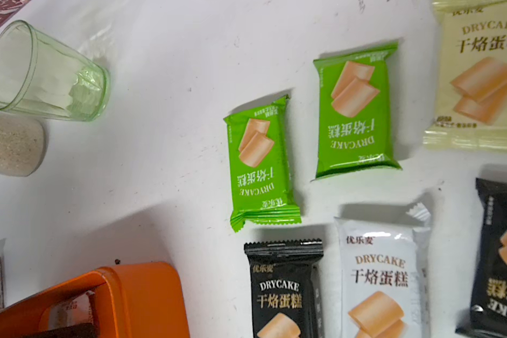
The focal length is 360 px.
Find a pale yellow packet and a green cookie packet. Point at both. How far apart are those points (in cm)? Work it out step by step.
Pale yellow packet: at (487, 18), depth ≈ 19.3 cm
Green cookie packet: at (261, 182), depth ≈ 24.4 cm
Difference in the image plane ≈ 14.7 cm
Depth difference = 24.4 - 19.3 = 5.1 cm
Straight-line distance = sqrt(difference in the image plane^2 + depth difference^2) = sqrt(14.7^2 + 5.1^2) = 15.6 cm
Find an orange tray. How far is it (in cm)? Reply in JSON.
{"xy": [139, 301], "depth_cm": 24.4}
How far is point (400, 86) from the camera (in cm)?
22.4
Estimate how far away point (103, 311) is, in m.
0.31
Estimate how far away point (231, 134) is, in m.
0.26
